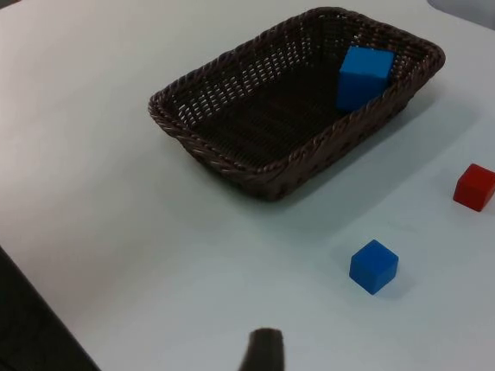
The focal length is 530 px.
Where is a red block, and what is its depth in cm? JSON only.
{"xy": [475, 189], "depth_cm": 51.6}
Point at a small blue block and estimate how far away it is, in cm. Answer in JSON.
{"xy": [373, 267], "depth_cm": 45.7}
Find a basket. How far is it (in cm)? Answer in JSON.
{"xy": [254, 114], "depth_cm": 63.6}
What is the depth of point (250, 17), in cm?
82.2
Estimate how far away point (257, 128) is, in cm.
61.8
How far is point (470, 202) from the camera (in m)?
0.53
